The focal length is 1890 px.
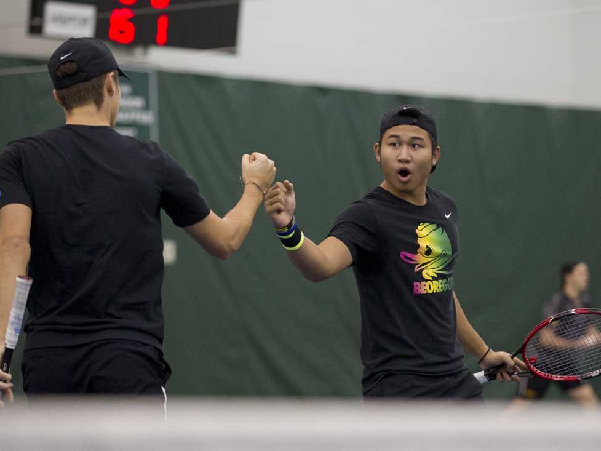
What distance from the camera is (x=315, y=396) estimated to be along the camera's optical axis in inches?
592

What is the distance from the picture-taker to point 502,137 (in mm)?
16856

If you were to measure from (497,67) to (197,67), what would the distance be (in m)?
3.76

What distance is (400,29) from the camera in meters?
17.1

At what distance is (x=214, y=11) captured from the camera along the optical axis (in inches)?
518

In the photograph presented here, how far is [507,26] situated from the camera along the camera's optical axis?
1818 centimetres

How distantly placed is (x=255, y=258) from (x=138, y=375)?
963 centimetres

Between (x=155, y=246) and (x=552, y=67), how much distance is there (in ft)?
44.1

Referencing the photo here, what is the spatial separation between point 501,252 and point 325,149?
2113 millimetres

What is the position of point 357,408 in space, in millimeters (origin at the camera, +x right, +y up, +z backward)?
(65, -211, -2183)

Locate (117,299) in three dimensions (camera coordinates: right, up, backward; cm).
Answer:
(-50, -20, -516)

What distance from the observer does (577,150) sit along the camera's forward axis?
1734cm

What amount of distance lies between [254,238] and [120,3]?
276cm

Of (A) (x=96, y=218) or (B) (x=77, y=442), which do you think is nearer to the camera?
(B) (x=77, y=442)

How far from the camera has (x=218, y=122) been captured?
48.1 ft

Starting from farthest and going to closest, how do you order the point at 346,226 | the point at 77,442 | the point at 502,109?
the point at 502,109 → the point at 346,226 → the point at 77,442

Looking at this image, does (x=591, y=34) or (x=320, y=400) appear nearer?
(x=320, y=400)

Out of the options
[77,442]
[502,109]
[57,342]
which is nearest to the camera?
[77,442]

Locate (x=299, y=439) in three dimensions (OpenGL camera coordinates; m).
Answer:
(0.00, -0.21, -1.86)

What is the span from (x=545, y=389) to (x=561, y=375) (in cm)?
753

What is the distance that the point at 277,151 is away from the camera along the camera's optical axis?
15196 mm

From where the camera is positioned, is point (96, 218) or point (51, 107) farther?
point (51, 107)

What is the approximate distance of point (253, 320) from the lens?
48.0ft
